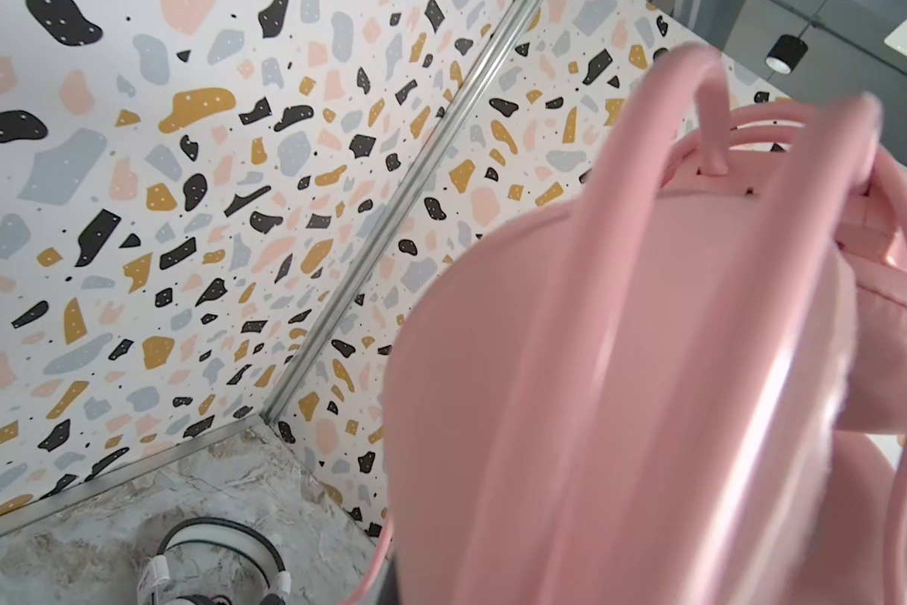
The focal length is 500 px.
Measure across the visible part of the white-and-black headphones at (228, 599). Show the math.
Real span ≈ 16.1 cm
Opposite edges: (137, 599), (284, 599)
Span in pixels = 284 - 137 = 147 px
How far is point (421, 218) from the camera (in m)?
0.901
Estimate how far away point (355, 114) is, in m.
0.668
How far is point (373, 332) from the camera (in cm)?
93.0
